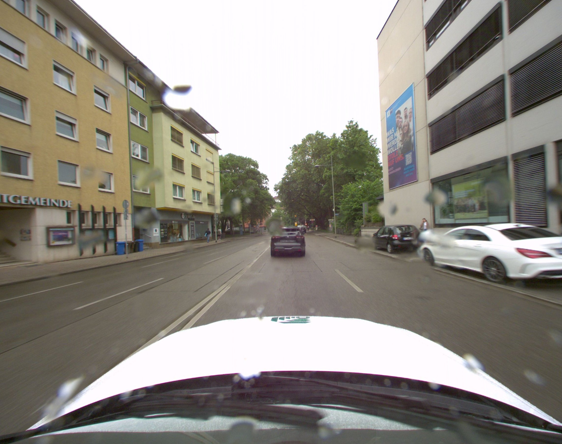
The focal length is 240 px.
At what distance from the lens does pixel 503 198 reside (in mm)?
11204

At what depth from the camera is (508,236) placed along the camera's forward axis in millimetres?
5588

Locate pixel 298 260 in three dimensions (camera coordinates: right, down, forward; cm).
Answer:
(80, 174, 1076)

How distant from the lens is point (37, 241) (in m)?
13.3

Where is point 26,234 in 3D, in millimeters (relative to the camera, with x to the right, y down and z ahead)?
(-14237, 670, 13705)

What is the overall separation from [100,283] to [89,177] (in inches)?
480

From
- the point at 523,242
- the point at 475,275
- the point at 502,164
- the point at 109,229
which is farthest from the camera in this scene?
the point at 109,229

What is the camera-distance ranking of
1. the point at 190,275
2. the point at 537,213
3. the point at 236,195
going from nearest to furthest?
the point at 190,275
the point at 537,213
the point at 236,195

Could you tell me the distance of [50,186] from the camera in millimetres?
14031

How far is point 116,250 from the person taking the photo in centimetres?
1782

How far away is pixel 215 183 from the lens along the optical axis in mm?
33348

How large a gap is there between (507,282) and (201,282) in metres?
7.71

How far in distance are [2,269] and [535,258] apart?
19690 millimetres

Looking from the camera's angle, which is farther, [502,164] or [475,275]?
[502,164]

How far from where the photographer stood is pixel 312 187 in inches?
2033

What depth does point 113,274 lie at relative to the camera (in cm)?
963

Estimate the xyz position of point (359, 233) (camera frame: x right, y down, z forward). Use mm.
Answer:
(9299, 1349, 27781)

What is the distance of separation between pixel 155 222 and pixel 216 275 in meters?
17.8

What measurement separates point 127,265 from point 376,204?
93.4ft

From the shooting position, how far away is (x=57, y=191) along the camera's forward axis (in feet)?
47.1

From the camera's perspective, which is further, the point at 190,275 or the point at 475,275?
the point at 190,275

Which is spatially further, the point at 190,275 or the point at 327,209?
the point at 327,209

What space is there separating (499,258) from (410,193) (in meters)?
12.9
